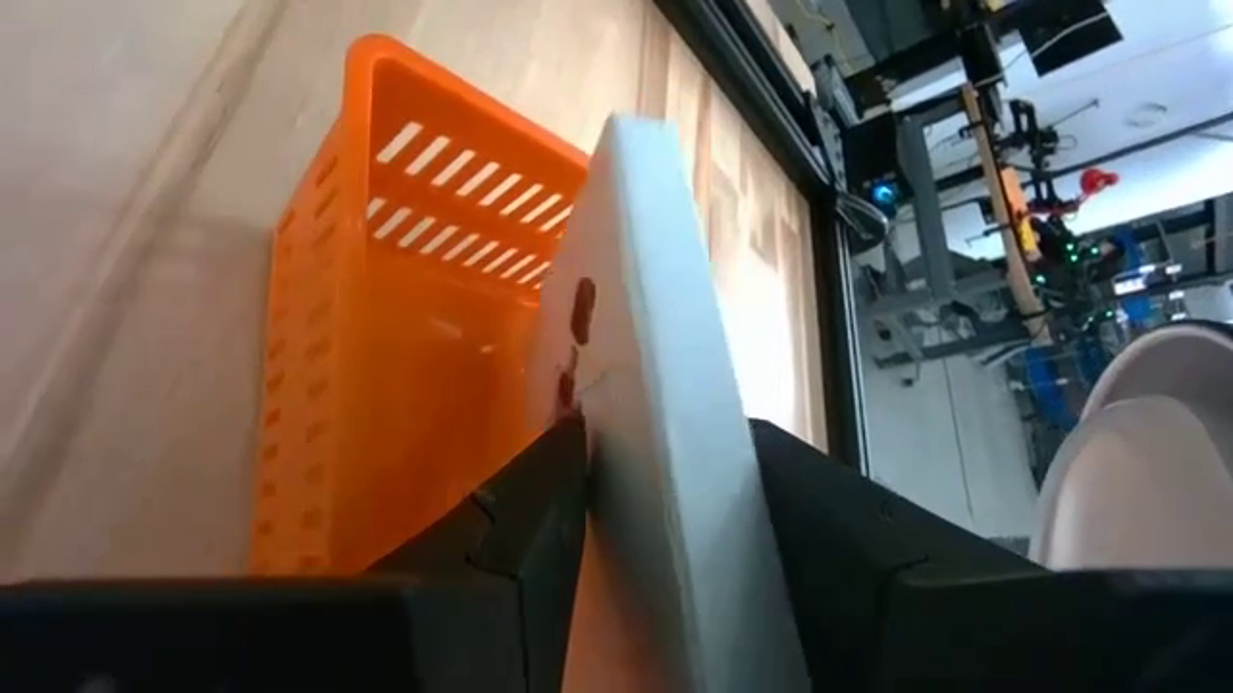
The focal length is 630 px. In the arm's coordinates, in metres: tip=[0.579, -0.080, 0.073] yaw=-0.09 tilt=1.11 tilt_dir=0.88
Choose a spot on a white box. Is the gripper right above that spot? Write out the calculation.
White box: pixel (665, 366)
Where the gripper would land: (418, 510)
Error right in the image ~ -0.021 m (measured in the arm's xy plane; from this camera angle, the point appears right of the landing spot)
Error up in the image ~ 0.003 m
Image right, in the arm's axes = (cos(yaw), sin(yaw)) = (cos(-0.09), sin(-0.09)) = (0.996, -0.090)
Image up, in the arm's axes = (-sin(yaw), cos(yaw)) = (0.090, 0.996)
Move = error right * image right + error up * image up = -0.021 * (0.996, -0.090) + 0.003 * (0.090, 0.996) = (-0.021, 0.005) m
Target = tip + move = (0.579, -0.080) + (-0.021, 0.005) = (0.558, -0.075) m
Distance to move = sqrt((-0.021)**2 + 0.005**2) = 0.022 m
Lined up (within 0.02 m)? 0.022 >= 0.02, so no
